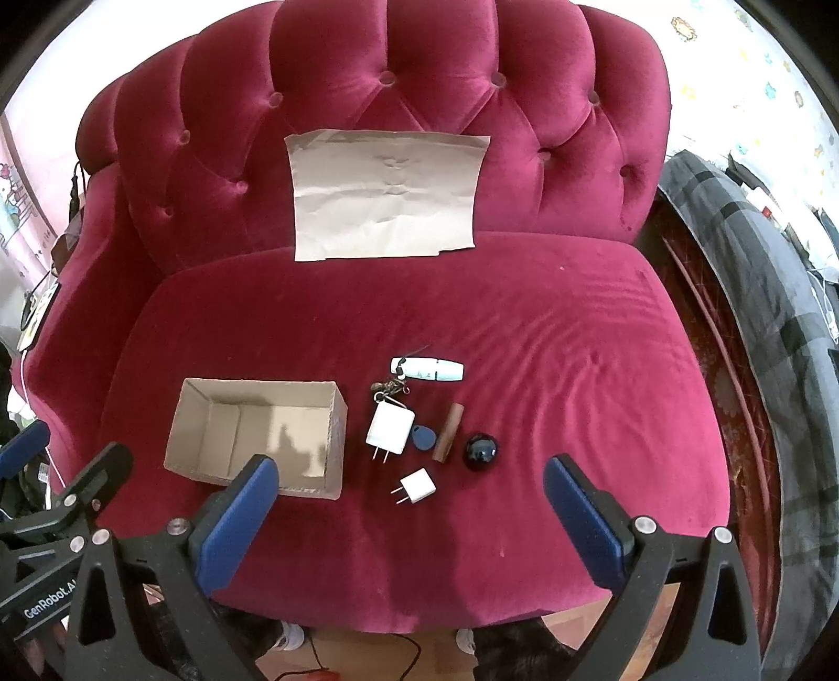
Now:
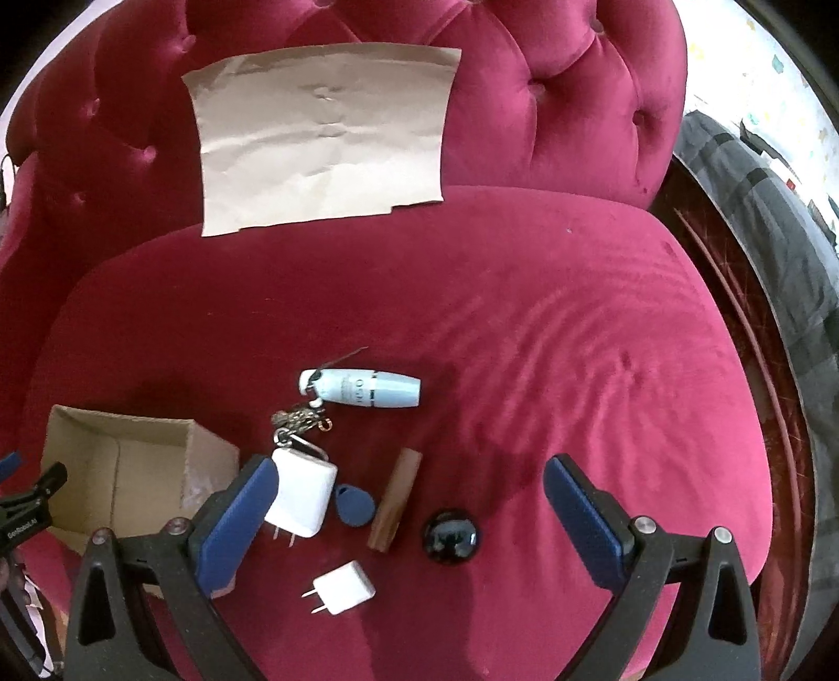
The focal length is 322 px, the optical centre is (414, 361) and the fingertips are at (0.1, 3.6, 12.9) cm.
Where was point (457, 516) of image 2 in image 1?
[484, 438]
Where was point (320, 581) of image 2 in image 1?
[404, 480]
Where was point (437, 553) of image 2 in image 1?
[472, 460]
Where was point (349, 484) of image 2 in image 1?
[420, 425]
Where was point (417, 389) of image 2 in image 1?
[461, 370]
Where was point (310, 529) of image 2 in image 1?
[398, 449]
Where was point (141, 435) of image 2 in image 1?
[277, 397]
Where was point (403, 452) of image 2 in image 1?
[453, 405]
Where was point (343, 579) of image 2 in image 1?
[419, 478]
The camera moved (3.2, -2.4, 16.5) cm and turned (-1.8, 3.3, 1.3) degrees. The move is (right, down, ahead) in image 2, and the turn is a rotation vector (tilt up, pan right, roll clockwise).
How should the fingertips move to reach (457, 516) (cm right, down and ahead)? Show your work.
In image 1: (484, 438)
Lens distortion: too large to triangulate
Estimated depth ≈ 17.3 cm
Right of the camera ≈ 2.5 cm
Down from the camera ≈ 9.1 cm
Offset = (right, down, depth) − fingertips = (2.5, 9.1, 17.3) − (0.1, 3.6, 12.9) = (2.4, 5.5, 4.4) cm
Between the fingers? no
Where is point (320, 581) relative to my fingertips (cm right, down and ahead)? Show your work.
In image 1: (404, 480)
Lens distortion: too large to triangulate
Estimated depth ≈ 16.0 cm
Right of the camera ≈ -5.9 cm
Down from the camera ≈ 13.7 cm
Offset = (right, down, depth) − fingertips = (-5.9, 13.7, 16.0) − (0.1, 3.6, 12.9) = (-6.0, 10.1, 3.1) cm
Between the fingers? no
